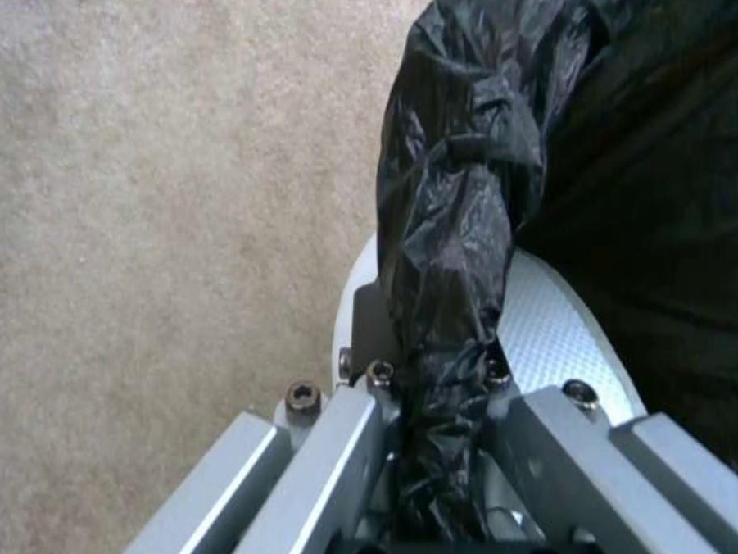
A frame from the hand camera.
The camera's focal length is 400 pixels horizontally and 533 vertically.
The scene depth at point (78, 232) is 35.6 centimeters.
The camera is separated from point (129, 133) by 38.6 centimeters.
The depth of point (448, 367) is 9.3 centimeters.
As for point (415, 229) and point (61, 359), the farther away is point (61, 359).
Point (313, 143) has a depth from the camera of 48.6 centimeters.
